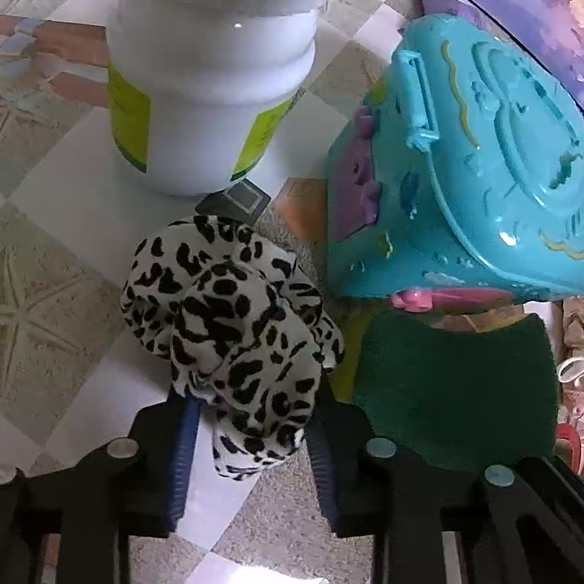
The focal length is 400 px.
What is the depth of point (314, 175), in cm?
16.3
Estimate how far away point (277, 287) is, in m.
0.109
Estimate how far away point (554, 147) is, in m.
0.079
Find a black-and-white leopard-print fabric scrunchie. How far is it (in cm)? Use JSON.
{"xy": [213, 298], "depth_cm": 9.4}
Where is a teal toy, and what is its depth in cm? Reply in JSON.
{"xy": [467, 195], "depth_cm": 7.2}
